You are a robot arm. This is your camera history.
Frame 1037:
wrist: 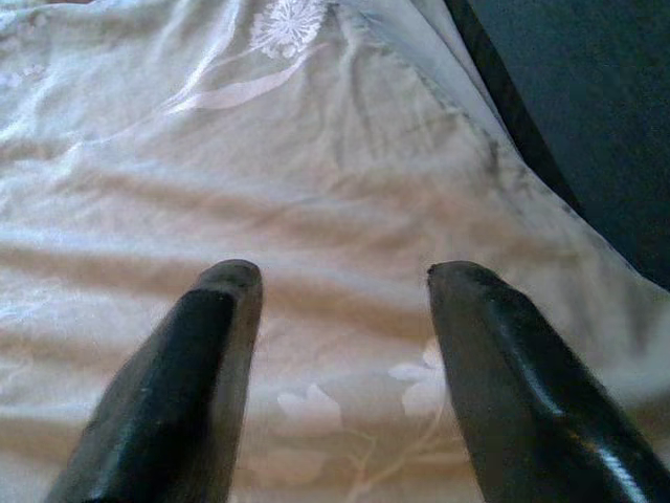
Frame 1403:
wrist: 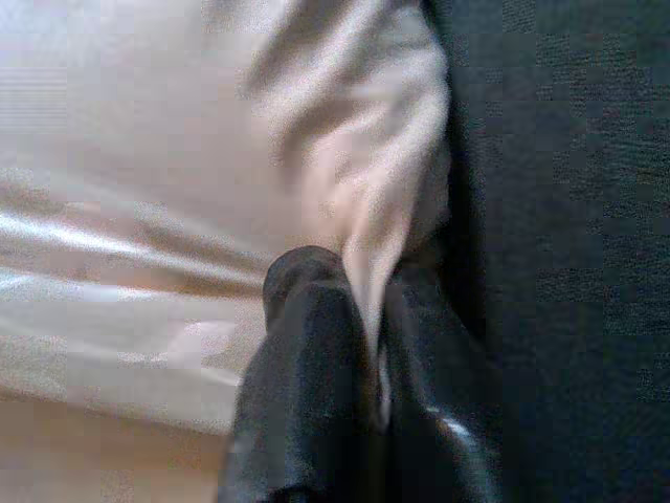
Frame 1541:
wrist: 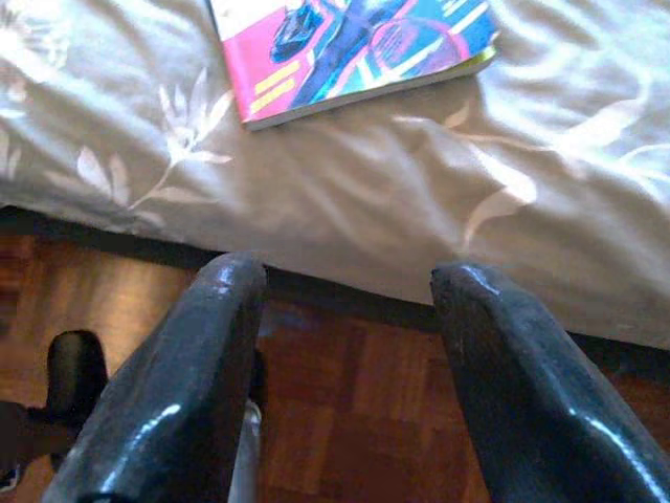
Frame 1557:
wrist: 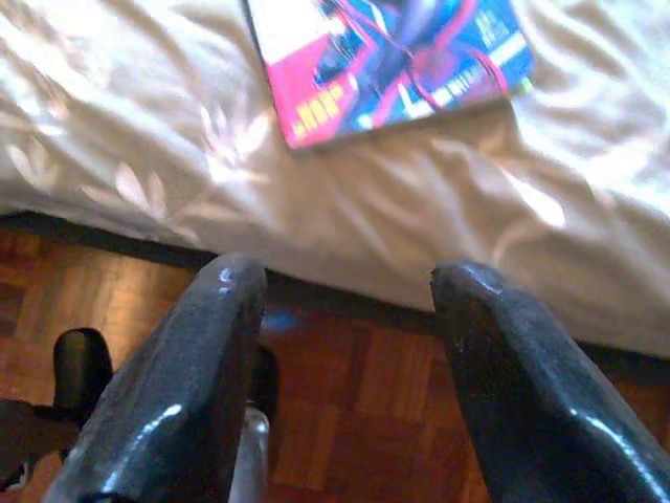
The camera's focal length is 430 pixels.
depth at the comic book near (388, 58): 9.4 inches
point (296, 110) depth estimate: 9.4 inches
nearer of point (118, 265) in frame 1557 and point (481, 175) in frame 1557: Point (481, 175) in frame 1557
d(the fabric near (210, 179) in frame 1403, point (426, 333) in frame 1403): 2.8 inches
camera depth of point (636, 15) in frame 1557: 10.4 inches
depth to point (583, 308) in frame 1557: 11.8 inches
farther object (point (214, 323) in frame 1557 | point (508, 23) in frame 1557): Point (508, 23) in frame 1557
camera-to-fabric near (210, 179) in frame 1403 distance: 4.3 inches
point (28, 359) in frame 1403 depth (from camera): 4.6 inches
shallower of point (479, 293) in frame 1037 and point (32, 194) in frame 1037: Point (479, 293) in frame 1037
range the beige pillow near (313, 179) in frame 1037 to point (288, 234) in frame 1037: 1.4 inches
